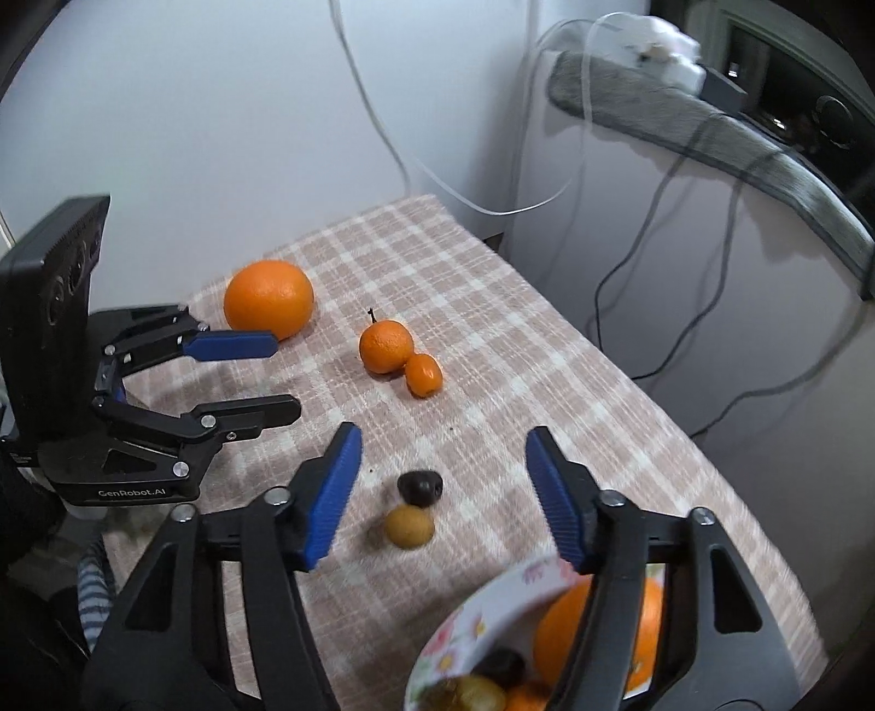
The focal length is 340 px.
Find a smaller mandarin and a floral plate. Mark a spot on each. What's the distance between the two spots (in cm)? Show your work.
Smaller mandarin: pixel (423, 376), depth ≈ 21.4 cm
Floral plate: pixel (491, 607), depth ≈ 12.3 cm
Gap in the image plane ≈ 11.1 cm
Depth gap = 21.4 - 12.3 = 9.1 cm
Total distance = sqrt(gap in the image plane^2 + depth gap^2) = sqrt(11.1^2 + 9.1^2) = 14.4 cm
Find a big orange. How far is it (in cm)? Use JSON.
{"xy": [268, 298], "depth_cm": 21.5}
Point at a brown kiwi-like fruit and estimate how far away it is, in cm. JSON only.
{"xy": [409, 526], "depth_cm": 15.5}
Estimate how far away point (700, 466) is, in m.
0.183
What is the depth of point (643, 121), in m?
0.243
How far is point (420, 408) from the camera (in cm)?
22.0
